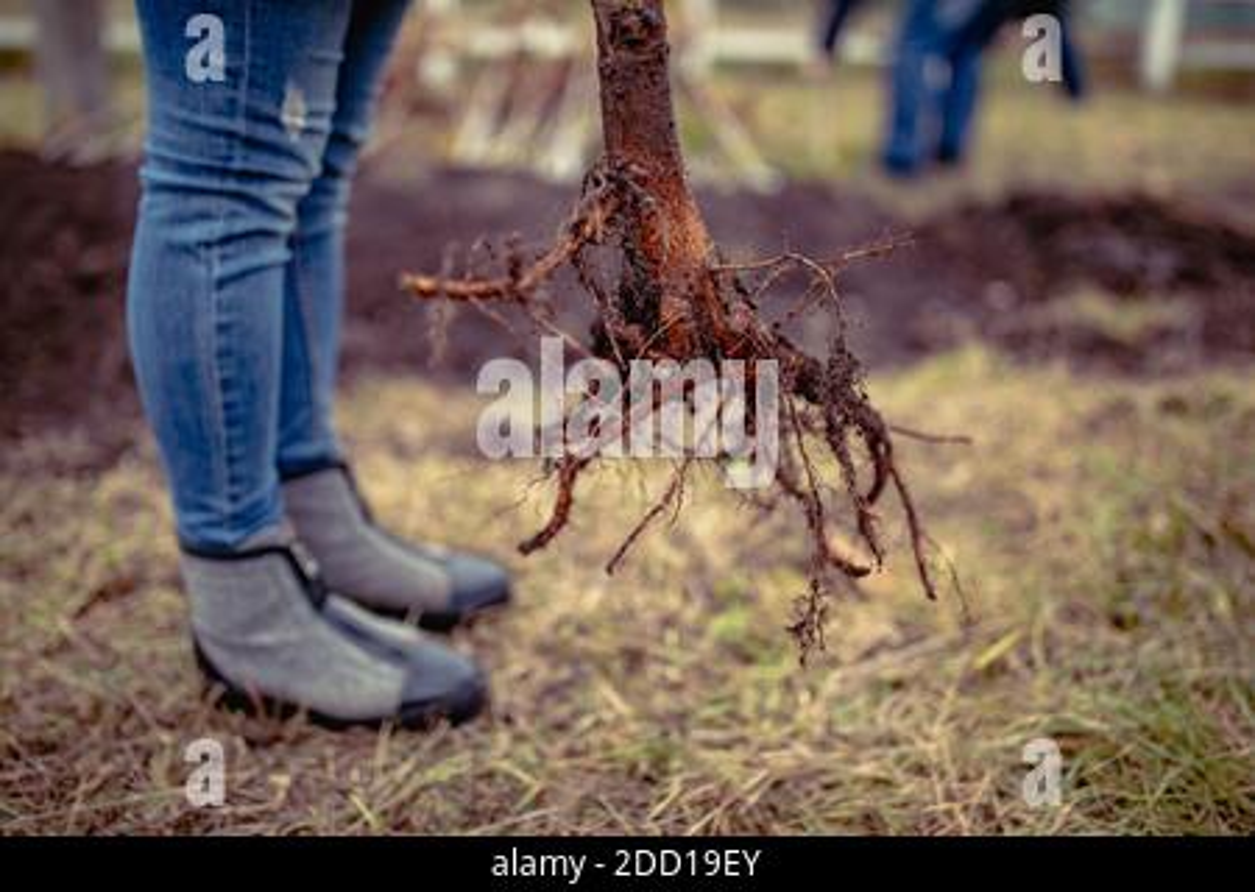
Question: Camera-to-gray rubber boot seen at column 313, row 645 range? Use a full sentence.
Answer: The z-distance from the camera to the gray rubber boot seen at column 313, row 645 is 1.74 meters.

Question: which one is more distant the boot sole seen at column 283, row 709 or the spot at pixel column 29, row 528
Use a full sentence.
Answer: Of the boot sole seen at column 283, row 709 and the spot at pixel column 29, row 528, the one sitting further away is the spot at pixel column 29, row 528.

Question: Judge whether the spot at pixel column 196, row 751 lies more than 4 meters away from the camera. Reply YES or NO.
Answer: NO

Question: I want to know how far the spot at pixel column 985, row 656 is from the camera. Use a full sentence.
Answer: The image puts the spot at pixel column 985, row 656 at a depth of 1.88 meters.

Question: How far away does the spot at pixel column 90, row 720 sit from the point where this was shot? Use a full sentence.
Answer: The range from the camera to the spot at pixel column 90, row 720 is 1.77 meters.

